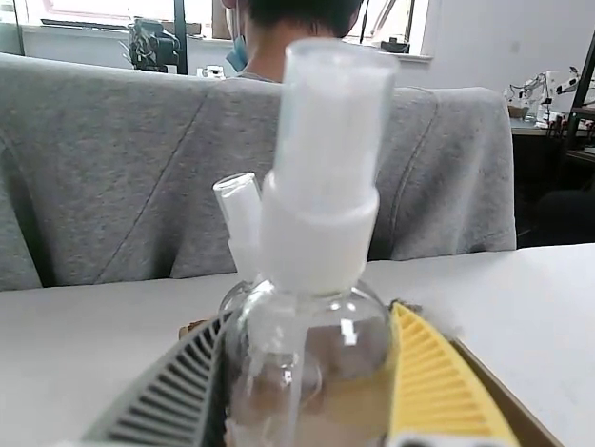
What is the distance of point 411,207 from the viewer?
0.419 meters

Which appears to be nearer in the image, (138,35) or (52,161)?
(52,161)

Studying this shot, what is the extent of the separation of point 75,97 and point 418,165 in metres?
0.281

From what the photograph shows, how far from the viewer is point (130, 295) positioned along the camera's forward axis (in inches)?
13.61

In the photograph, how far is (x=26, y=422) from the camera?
230 mm

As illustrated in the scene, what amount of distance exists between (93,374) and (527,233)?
1599 millimetres

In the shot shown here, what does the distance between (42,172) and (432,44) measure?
2.771m

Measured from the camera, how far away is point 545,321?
0.361 m

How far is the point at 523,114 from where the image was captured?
210.2cm

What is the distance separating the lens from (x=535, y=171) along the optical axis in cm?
186.1

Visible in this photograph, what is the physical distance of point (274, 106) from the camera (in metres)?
0.313

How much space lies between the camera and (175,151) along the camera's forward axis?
1.032 feet

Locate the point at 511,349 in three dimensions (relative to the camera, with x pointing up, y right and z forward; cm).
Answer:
(-9.4, 16.0, 32.2)

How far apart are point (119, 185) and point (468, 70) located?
2863 mm

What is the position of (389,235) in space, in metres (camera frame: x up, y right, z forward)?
(-0.013, 0.093, 0.434)

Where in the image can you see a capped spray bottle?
(305, 351)

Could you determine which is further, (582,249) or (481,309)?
(582,249)

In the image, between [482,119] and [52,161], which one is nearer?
[52,161]
